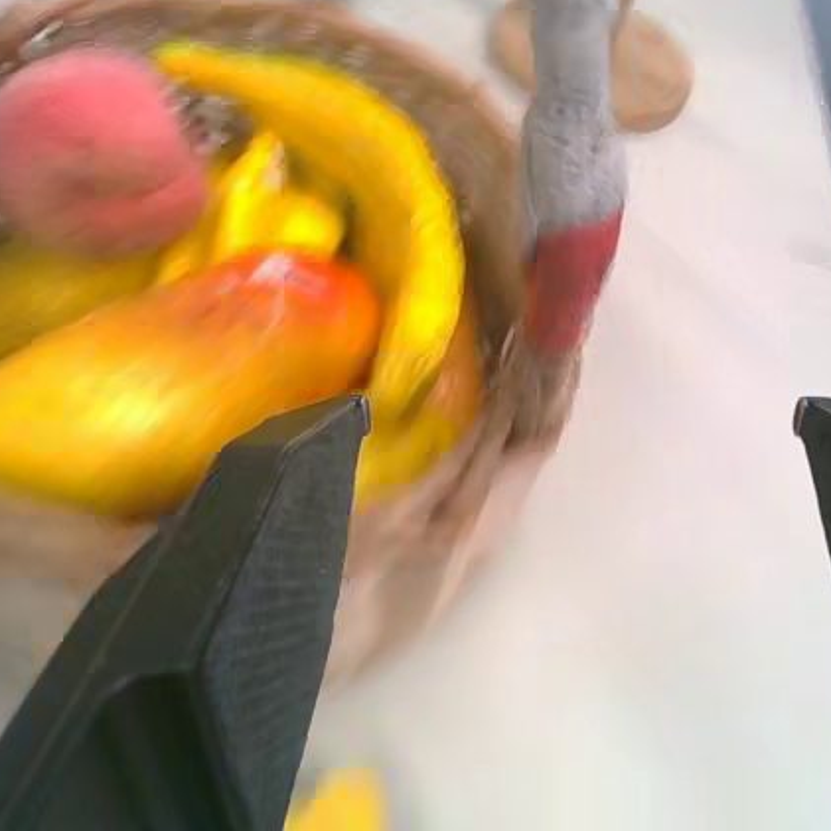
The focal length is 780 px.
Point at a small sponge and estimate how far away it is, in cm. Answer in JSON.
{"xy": [95, 170], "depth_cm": 20.0}
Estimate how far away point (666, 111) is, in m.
0.450
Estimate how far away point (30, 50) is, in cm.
23.6
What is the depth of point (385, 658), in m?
0.216
